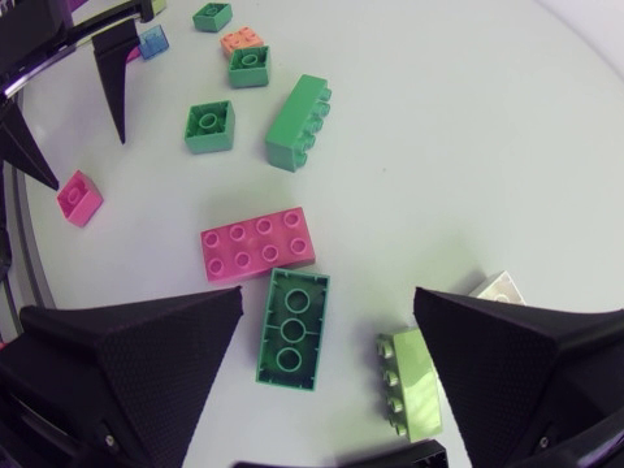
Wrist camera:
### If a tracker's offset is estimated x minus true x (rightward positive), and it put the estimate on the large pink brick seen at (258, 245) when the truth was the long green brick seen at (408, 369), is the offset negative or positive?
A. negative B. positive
A.

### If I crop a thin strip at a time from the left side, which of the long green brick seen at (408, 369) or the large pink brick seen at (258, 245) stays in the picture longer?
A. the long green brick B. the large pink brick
A.

